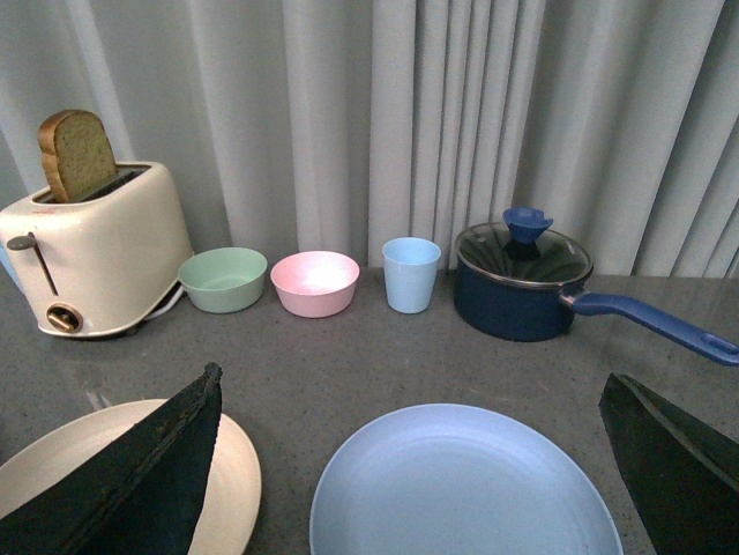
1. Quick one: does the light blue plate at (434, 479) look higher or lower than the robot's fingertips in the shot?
lower
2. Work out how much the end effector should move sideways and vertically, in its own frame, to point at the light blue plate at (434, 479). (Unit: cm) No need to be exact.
right by 5 / down by 27
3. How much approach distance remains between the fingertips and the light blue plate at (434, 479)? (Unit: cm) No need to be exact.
18
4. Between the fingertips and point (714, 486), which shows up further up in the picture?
the fingertips
